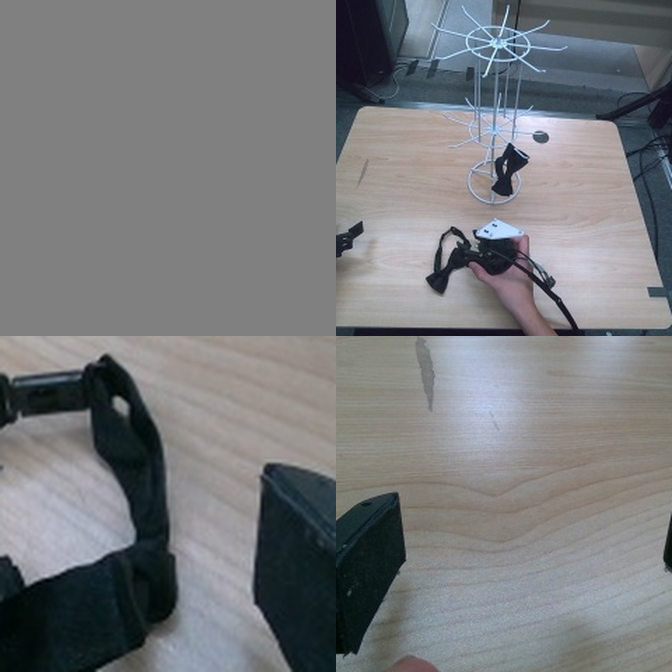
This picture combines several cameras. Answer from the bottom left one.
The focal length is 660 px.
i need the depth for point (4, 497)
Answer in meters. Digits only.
0.143

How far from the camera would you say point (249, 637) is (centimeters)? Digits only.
12.4

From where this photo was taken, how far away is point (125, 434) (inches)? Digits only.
5.6

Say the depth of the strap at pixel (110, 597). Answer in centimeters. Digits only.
9.8

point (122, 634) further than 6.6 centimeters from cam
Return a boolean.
True

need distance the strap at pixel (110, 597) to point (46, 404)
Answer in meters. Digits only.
0.064

